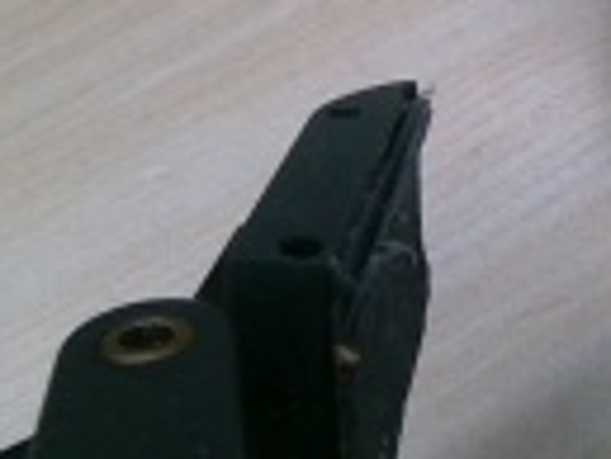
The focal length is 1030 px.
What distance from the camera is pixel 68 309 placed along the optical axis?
5.87 inches

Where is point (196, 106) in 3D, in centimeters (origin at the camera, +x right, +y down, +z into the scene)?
(-1.5, -1.9, 16.0)

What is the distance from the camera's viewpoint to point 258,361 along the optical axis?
7.7cm

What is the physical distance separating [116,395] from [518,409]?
0.243 ft

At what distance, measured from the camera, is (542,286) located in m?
0.138

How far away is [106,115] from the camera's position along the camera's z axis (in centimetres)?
16.2

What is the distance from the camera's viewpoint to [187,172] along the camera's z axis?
0.156m

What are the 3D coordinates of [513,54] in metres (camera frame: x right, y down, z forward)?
(0.032, -0.027, 0.155)

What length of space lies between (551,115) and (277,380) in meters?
0.086

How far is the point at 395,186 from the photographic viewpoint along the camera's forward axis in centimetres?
9.0

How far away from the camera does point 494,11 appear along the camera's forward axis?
159mm

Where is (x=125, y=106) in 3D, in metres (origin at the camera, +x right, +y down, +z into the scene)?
(-0.026, -0.019, 0.162)

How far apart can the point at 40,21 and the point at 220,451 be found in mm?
123

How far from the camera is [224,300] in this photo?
77mm

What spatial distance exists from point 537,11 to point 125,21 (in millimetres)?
65

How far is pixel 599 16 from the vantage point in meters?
0.155
